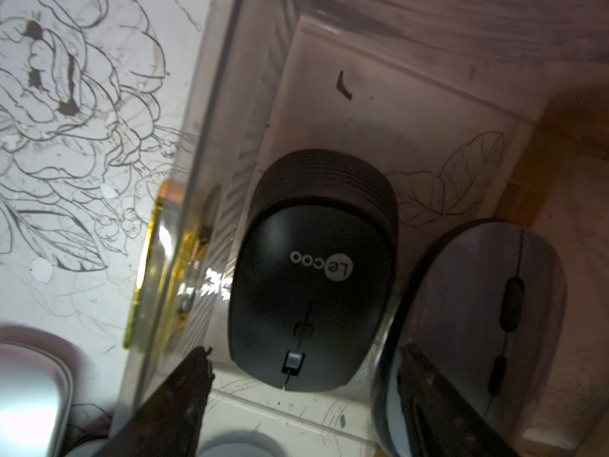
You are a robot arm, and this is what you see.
<question>from the fingertips, is the black mouse at (314, 275) under 1.6 inches away
A) Yes B) No</question>
<answer>A</answer>
